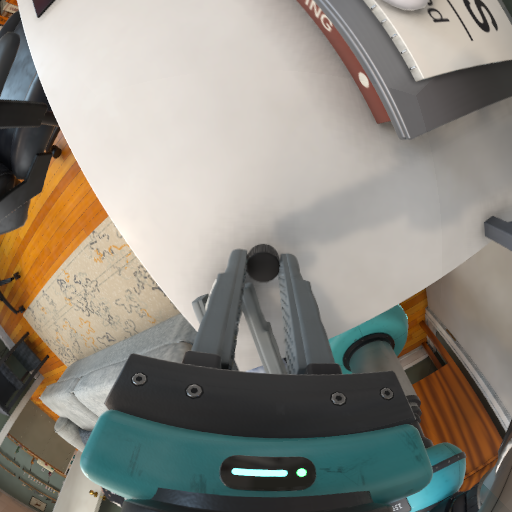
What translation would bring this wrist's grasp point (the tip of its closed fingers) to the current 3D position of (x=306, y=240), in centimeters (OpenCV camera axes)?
(3.7, -1.7, 2.5)

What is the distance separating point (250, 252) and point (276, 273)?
0.024 metres

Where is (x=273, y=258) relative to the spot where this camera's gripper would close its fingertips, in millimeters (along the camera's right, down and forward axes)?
(6, -3, -12)

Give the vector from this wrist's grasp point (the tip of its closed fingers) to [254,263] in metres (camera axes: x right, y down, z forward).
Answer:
(-0.006, 0.001, -0.010)

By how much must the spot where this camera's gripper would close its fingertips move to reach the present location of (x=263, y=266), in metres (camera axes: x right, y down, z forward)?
(0.000, 0.003, -0.010)

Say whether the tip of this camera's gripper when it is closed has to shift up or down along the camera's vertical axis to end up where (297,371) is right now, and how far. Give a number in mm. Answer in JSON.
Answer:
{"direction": "down", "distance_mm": 36}

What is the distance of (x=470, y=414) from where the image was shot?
546 mm

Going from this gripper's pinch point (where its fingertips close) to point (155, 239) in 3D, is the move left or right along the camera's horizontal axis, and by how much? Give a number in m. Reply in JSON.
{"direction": "left", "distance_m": 0.094}

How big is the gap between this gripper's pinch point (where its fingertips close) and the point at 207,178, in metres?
0.078

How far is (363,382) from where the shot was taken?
5.6 centimetres

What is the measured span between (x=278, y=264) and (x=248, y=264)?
0.79 inches

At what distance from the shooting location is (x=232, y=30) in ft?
0.408

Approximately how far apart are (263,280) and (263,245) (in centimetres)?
2.5

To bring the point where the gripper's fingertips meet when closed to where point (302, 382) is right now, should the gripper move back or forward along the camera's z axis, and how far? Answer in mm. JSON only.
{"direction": "back", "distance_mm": 112}

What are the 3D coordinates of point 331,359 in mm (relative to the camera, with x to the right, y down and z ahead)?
(27, 37, 77)

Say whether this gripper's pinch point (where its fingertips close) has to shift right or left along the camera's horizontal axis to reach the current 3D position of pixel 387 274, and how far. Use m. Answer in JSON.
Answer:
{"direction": "right", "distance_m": 0.122}

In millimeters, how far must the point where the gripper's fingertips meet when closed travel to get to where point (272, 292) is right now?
55

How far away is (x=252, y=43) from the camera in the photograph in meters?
0.130

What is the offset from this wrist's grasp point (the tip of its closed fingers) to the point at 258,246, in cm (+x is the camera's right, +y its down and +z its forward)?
(-0.3, -1.1, -0.2)

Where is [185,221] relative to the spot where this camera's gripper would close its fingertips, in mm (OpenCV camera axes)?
(-64, -33, 21)
